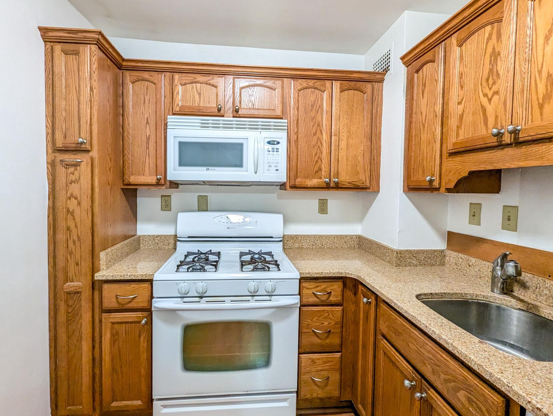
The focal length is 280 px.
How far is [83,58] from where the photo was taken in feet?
4.60

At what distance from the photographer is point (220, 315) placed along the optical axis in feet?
5.13

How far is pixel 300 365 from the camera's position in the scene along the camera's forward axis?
173 centimetres

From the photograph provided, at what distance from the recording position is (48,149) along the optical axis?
1.42m

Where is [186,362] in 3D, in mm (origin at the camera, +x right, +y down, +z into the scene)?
(-507, 861, 1574)

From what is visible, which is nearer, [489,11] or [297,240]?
[489,11]

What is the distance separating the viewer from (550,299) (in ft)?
4.17

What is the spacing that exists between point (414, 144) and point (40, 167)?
2.08 metres

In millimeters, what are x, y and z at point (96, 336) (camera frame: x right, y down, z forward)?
(-1023, 719, 1552)

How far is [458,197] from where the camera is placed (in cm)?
180

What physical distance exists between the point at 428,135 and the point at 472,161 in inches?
12.7

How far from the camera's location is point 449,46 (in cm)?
138

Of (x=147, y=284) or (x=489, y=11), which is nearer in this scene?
(x=489, y=11)

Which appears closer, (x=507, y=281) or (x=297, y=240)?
(x=507, y=281)

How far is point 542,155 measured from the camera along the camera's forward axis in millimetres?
999

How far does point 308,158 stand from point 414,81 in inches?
31.1

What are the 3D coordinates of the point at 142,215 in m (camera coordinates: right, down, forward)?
(-1.06, 0.06, 2.13)

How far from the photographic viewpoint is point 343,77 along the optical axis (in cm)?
196

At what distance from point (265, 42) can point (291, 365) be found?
87.4 inches

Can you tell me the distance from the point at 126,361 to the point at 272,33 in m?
2.31

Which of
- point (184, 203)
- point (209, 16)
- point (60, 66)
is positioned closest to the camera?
point (60, 66)

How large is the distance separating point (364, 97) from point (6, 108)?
206 centimetres

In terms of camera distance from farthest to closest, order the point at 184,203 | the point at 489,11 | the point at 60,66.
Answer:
the point at 184,203, the point at 60,66, the point at 489,11
